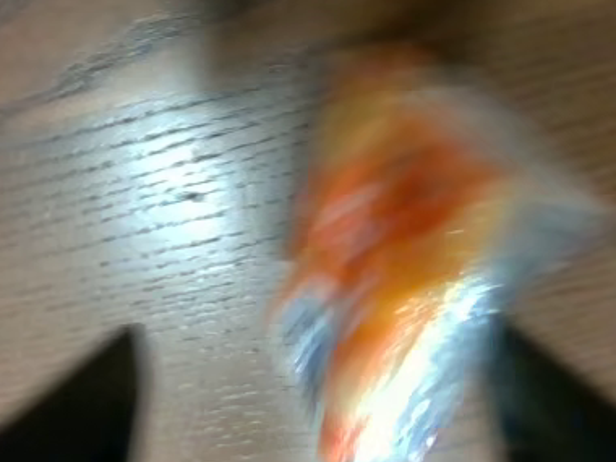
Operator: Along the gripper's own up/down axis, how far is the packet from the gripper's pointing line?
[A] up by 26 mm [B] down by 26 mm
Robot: A
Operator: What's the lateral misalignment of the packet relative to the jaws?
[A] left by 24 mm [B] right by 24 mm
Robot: B
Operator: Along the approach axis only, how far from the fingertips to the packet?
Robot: 9 mm
